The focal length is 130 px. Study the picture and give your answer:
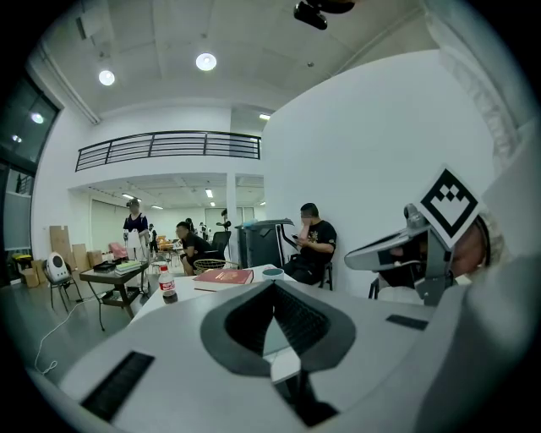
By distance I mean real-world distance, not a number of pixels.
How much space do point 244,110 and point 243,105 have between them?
310 millimetres

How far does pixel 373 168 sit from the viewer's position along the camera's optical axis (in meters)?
0.936

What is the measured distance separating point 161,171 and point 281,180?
9.337 ft

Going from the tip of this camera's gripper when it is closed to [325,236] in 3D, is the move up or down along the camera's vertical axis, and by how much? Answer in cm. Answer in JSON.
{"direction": "down", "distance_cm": 13.8}

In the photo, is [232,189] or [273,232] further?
[232,189]

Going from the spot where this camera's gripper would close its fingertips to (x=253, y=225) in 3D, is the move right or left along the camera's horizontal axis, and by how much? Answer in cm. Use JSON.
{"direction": "left", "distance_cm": 24.2}

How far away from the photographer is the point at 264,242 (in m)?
1.588

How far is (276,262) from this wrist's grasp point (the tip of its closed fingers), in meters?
1.604

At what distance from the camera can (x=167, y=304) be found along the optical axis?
0.370 m

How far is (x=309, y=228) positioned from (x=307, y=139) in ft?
4.338

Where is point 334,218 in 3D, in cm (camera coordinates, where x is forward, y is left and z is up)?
(136.5, -71.2, -1.2)

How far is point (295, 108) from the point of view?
6.069ft

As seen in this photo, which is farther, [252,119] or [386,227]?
[252,119]

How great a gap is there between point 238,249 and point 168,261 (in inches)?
139.10

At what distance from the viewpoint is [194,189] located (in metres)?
3.984

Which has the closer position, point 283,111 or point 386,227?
point 386,227

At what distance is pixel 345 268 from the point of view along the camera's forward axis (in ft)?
3.990

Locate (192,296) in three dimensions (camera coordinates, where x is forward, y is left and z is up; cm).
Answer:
(46.9, 35.7, -35.6)

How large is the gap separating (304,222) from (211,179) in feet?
11.011

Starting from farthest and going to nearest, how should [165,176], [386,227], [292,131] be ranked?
[165,176], [292,131], [386,227]

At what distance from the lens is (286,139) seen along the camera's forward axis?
7.216 feet

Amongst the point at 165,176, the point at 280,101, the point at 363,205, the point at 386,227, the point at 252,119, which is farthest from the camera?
the point at 252,119

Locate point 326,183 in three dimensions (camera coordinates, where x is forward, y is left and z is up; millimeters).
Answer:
(1442, -664, 416)

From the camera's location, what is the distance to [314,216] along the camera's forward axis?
1378 mm

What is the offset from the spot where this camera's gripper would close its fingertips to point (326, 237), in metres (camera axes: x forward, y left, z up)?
(1.118, -0.551, -0.146)

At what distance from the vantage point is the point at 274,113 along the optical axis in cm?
256.8

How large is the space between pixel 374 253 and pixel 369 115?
1.493 metres
